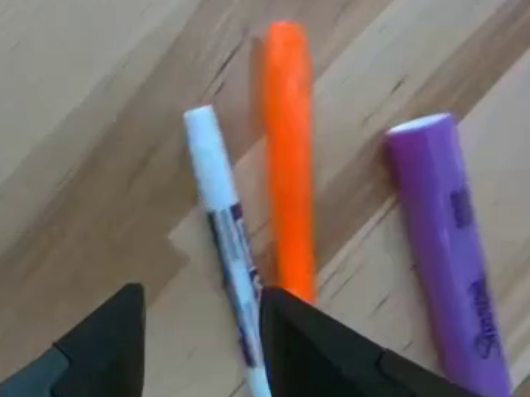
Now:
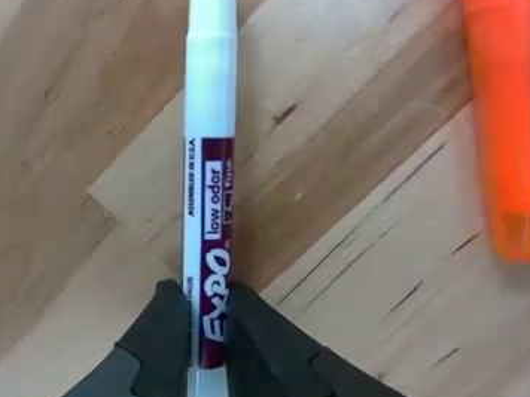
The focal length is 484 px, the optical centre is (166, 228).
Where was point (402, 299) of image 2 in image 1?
[377, 310]
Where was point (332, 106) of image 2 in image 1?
[330, 178]
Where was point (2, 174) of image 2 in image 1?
[102, 226]
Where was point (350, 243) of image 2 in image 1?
[343, 271]
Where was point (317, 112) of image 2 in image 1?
[321, 182]
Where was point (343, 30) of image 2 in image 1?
[336, 130]
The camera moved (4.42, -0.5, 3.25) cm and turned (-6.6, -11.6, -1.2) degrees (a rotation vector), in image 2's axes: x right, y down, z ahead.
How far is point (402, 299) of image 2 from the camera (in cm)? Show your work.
In image 1: (377, 310)
Lens distortion: small
Without the rotation = (377, 310) rotated by (6.6, 11.6, 1.2) degrees = (501, 266)
Parallax in x = 501 - 402 = 99 px
Pixels from centre = 501 - 166 = 335 px
Depth = (focal length · move right - pixels from centre · move ahead) / parallax = (484 · 4.42 - 335 · 3.25) / 99 = (2139.28 - 1088.75) / 99 = 1050.53 / 99 = 10.6 cm
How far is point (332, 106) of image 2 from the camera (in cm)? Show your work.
In image 1: (330, 178)
Lens distortion: small
Without the rotation = (330, 178) rotated by (6.6, 11.6, 1.2) degrees = (456, 118)
Parallax in x = 456 - 332 = 124 px
Pixels from centre = 456 - 166 = 290 px
Depth = (focal length · move right - pixels from centre · move ahead) / parallax = (484 · 4.42 - 290 · 3.25) / 124 = (2139.28 - 942.5) / 124 = 1196.78 / 124 = 9.7 cm
